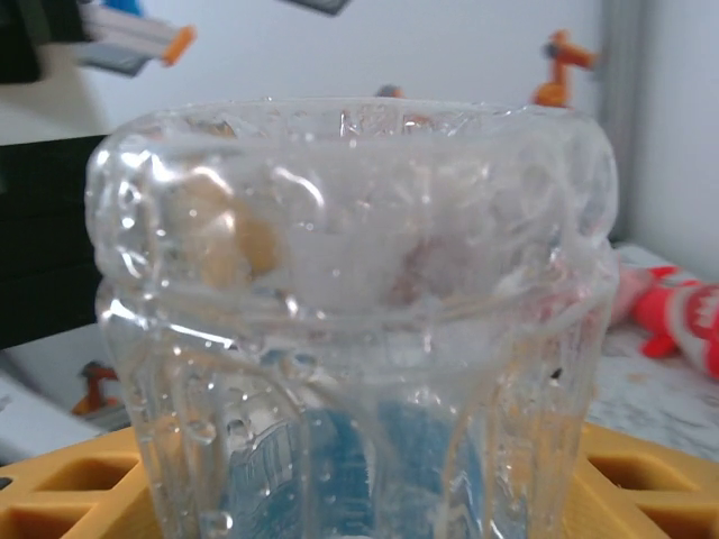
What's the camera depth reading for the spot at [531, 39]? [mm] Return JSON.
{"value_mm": 641}
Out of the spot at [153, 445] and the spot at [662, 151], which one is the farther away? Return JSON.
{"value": "spot at [662, 151]"}
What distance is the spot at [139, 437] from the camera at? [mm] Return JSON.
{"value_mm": 75}
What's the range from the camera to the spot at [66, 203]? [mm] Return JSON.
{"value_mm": 160}
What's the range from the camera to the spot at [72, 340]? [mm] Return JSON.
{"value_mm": 677}
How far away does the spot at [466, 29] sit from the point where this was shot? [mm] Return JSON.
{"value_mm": 613}
